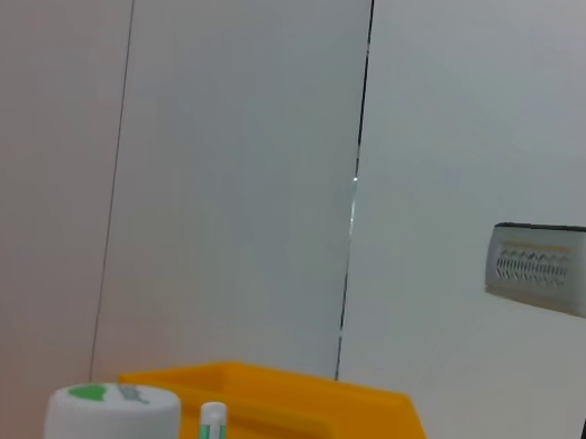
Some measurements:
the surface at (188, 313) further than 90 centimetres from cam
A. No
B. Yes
A.
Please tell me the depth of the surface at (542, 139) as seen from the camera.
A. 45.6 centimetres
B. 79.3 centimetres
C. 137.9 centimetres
B.
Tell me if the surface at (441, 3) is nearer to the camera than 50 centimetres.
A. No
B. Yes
A.
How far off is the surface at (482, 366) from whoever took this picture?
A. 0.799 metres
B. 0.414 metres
A.
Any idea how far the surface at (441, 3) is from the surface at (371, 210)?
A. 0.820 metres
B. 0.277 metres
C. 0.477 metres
B.
